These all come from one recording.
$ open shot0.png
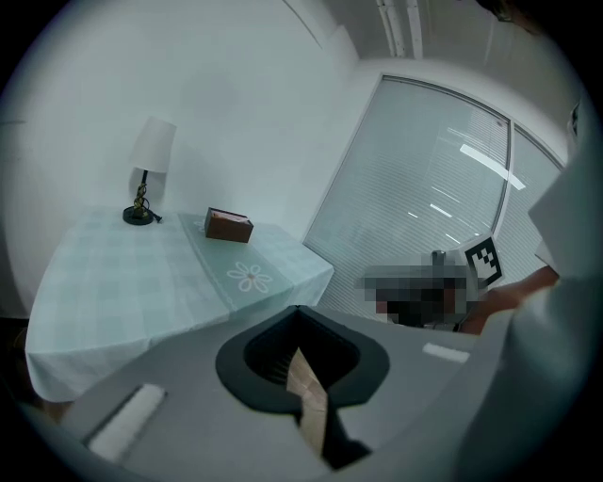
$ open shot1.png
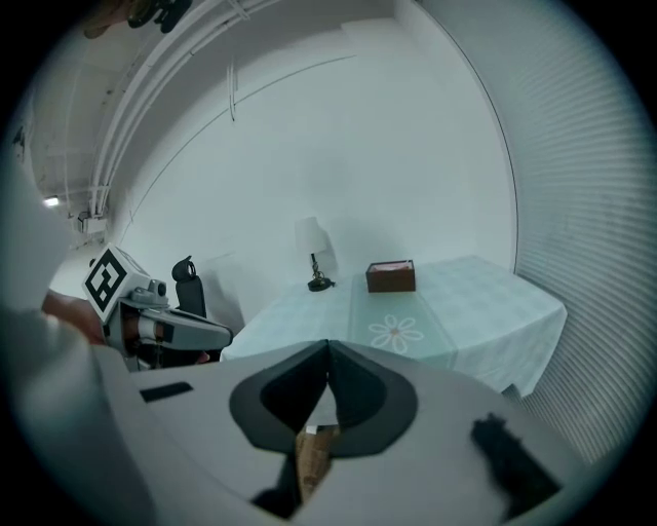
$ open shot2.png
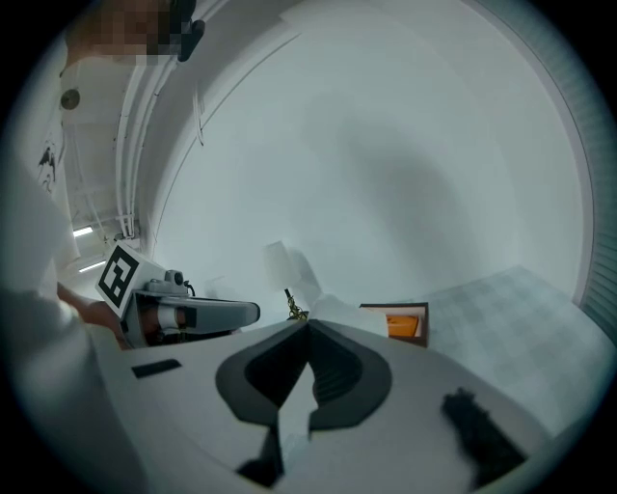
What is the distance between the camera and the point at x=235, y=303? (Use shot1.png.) 114.8 centimeters
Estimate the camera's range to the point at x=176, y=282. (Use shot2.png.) 14.8 centimeters
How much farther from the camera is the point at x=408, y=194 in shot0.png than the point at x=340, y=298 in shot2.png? 12.2 centimeters
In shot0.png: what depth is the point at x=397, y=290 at 15.4 centimeters
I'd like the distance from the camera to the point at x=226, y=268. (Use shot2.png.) 92.0 centimeters
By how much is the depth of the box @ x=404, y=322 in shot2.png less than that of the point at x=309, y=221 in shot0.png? 75.7 centimeters
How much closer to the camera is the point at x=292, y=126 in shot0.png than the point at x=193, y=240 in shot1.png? 26.8 centimeters
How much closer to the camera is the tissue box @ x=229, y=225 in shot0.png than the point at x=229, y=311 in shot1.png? 62.0 centimeters
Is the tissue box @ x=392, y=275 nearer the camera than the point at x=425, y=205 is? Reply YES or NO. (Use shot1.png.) YES
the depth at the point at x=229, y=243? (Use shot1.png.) 101.5 centimeters
